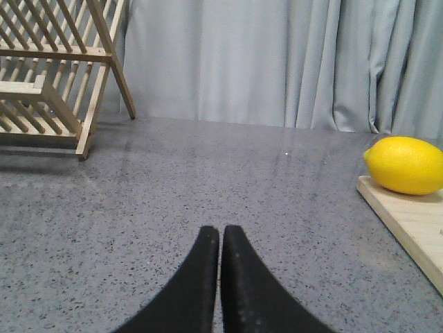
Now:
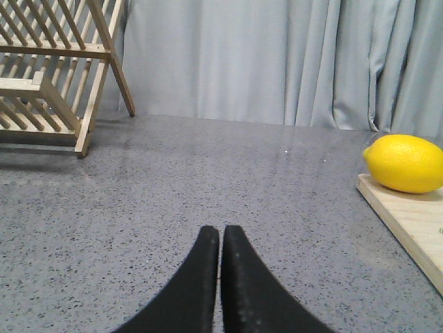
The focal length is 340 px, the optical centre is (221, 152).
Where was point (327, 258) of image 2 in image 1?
[328, 259]
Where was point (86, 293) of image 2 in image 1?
[88, 294]
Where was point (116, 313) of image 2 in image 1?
[117, 314]
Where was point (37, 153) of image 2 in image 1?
[38, 156]
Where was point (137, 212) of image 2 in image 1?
[138, 214]
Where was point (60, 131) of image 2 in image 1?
[61, 134]
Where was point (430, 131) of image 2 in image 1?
[431, 133]
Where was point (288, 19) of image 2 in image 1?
[289, 21]
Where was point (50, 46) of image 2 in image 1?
[51, 50]
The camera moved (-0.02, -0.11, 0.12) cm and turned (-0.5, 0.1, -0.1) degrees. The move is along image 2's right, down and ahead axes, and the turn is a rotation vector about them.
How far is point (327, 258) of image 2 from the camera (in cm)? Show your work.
Same point in image 1: (328, 259)
Lens distortion: small
Without the rotation = (328, 259) rotated by (0.5, -0.1, 0.1) degrees = (327, 256)
Disparity in y = 256 - 258 = -2 px, too small to triangulate
Depth by eye ≈ 28.9 cm
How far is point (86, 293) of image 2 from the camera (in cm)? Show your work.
Same point in image 1: (88, 294)
Lens distortion: small
Without the rotation = (88, 294) rotated by (0.5, -0.1, 0.1) degrees = (88, 290)
Disparity in y = 290 - 293 = -3 px, too small to triangulate
Depth by eye ≈ 23.5 cm
